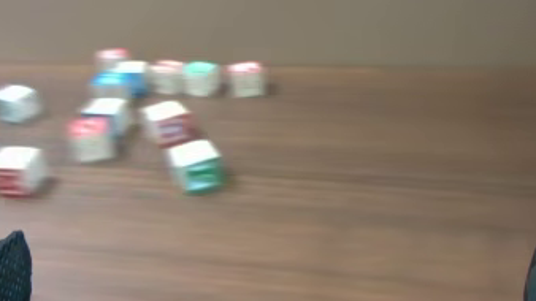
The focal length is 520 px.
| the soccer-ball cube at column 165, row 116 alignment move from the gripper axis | 4 in left, 6 in down. |
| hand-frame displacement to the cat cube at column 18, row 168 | 9 in left, 7 in down, 11 in forward. |
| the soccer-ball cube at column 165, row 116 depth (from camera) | 19 in. |
